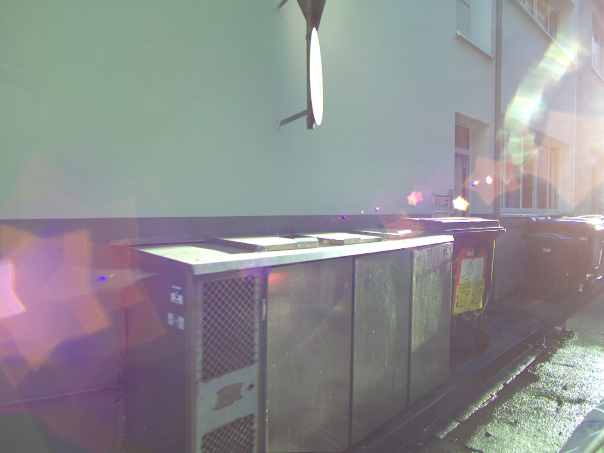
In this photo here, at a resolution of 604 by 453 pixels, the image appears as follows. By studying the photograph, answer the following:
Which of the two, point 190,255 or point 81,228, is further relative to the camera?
point 190,255

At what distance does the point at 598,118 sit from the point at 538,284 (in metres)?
7.40

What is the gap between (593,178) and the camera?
10305 millimetres

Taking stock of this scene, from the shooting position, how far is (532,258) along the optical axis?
20.4ft

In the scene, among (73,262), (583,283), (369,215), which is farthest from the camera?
(583,283)

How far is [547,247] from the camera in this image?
607 centimetres

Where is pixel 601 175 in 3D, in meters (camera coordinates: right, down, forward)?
(9.96, -1.64, 12.37)

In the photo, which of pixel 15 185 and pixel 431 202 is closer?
pixel 15 185

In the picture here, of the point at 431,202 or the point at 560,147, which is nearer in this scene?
the point at 431,202

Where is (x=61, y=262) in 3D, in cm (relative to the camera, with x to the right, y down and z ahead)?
(-130, 19, 204)

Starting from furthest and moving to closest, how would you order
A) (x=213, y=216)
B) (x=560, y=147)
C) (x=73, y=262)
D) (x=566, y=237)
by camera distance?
1. (x=560, y=147)
2. (x=566, y=237)
3. (x=213, y=216)
4. (x=73, y=262)

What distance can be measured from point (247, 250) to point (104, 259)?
3.04 ft

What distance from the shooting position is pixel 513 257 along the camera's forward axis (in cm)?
645

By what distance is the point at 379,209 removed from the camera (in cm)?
394

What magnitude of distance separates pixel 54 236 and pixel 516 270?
694cm

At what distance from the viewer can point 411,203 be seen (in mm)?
4353

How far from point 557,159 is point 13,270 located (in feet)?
36.2

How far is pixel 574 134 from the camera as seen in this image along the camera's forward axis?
906 cm

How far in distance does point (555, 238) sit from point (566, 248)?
21 cm

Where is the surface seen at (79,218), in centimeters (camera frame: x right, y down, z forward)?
(-123, -5, 208)

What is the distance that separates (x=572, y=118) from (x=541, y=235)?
4579 millimetres

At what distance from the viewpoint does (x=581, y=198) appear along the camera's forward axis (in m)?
9.54

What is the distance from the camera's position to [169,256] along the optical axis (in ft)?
7.68
